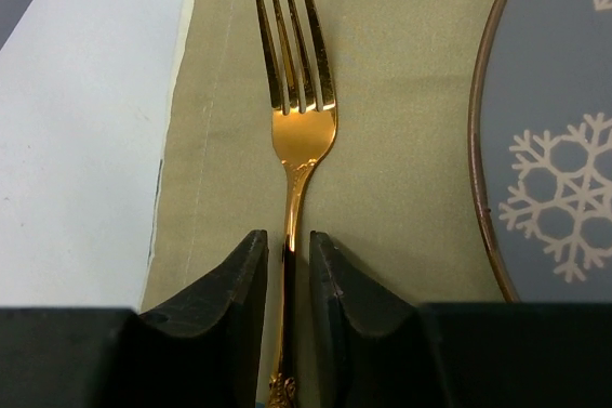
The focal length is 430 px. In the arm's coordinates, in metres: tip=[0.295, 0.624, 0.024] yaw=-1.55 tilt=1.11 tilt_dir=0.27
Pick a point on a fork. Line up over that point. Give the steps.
Fork: pixel (304, 119)
Going straight down, the gripper lands at: (289, 240)
Offset right in the picture ≈ 0.008 m
Offset up in the picture ≈ 0.043 m
Picture right, in the arm's axes = (cos(yaw), sin(yaw)) = (cos(-1.55), sin(-1.55)) = (0.021, -1.000)
Picture up, in the arm's axes = (-sin(yaw), cos(yaw)) = (1.000, 0.021)
Move = offset right · picture right + offset up · picture up = 0.008 · (0.021, -1.000) + 0.043 · (1.000, 0.021) = (0.043, -0.007) m
New position = tip + move = (0.295, 0.624) + (0.043, -0.007) = (0.338, 0.617) m
Length of the move = √(0.043² + (-0.007)²) = 0.044 m
Already lined up (within 0.02 m)? 0.044 ≥ 0.02, so no
